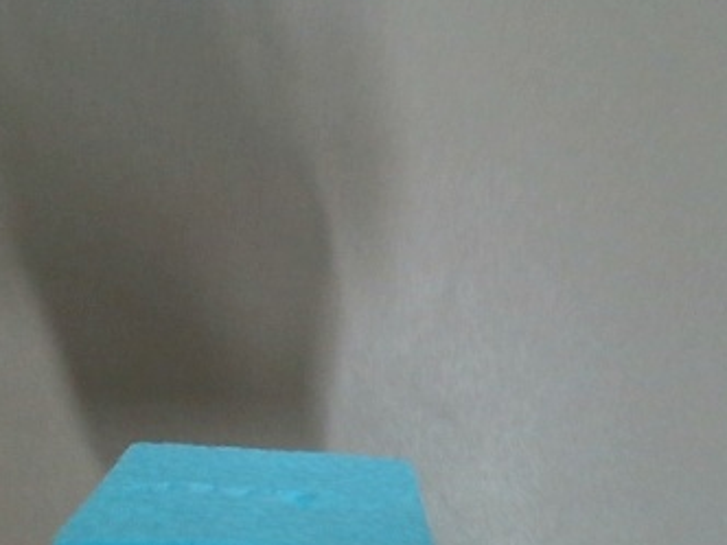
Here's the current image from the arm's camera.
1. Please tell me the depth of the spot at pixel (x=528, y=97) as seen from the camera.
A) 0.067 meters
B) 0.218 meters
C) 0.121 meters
B)
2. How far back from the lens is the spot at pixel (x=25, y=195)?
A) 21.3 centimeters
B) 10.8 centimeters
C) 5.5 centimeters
A)
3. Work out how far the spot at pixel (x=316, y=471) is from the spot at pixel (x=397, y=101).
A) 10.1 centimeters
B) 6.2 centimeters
A)
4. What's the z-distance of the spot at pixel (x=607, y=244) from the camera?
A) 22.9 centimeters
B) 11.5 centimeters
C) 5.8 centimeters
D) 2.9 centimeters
A)
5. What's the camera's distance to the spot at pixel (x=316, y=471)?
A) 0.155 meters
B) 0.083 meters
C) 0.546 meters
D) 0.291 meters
A)
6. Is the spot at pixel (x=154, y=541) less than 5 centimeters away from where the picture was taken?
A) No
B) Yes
A)
